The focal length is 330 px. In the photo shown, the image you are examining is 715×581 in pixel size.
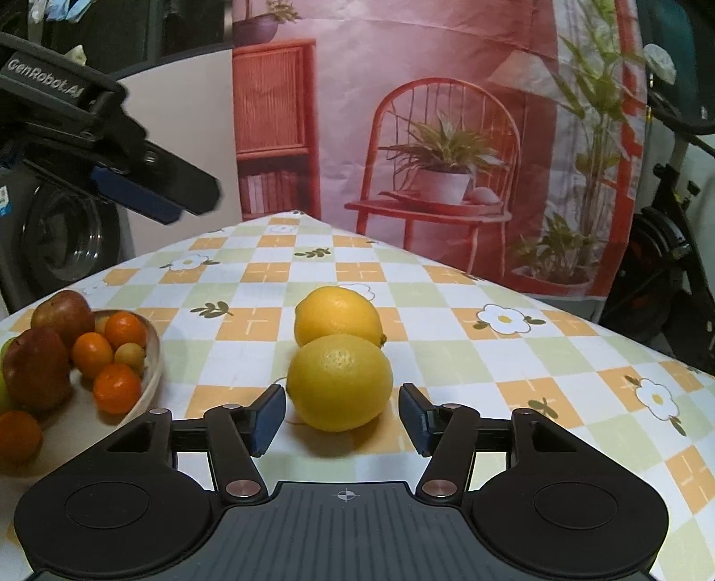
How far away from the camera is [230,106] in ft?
2.987

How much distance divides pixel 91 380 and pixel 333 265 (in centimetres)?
29.3

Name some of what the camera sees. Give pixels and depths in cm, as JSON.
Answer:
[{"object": "beige bowl", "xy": [154, 352], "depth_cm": 22.0}, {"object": "checkered tablecloth", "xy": [447, 339], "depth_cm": 27.3}, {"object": "printed backdrop", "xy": [447, 133], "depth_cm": 70.3}, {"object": "washing machine", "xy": [67, 236], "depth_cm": 89.5}]

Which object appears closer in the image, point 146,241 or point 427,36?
point 427,36

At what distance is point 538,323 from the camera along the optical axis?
11.56 inches

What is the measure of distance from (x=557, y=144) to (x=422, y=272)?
2.336 ft

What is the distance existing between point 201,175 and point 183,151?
1.123 meters

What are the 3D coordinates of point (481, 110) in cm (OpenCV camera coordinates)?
(34.3, -50.0, 66.3)

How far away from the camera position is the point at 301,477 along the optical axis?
0.536 ft

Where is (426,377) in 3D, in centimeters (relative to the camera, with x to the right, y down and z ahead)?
(6.1, 4.7, 23.2)

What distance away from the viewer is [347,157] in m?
0.743

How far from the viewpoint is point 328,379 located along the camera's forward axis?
0.550 ft

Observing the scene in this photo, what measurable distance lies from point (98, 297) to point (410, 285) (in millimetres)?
378

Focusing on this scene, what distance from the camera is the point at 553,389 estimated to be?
0.700ft

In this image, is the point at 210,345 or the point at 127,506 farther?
the point at 210,345

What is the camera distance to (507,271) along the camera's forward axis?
2.942 ft

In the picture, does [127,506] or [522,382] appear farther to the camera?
[522,382]

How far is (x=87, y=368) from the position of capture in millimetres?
193
